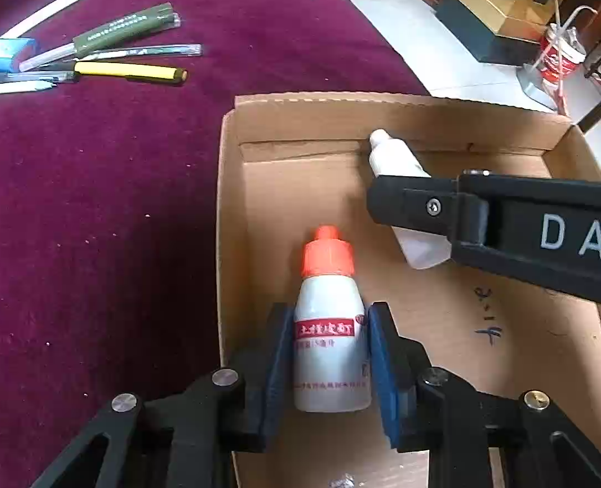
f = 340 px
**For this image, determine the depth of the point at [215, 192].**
163 mm

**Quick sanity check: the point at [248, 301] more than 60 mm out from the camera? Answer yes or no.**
Yes

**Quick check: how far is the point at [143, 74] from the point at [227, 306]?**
165 mm

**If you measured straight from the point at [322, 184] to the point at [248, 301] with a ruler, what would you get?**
65 mm

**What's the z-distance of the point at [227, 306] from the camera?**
111 mm

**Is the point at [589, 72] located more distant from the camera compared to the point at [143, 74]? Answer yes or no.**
Yes

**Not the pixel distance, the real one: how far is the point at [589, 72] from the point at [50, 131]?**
3223 mm

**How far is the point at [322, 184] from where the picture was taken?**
161 mm

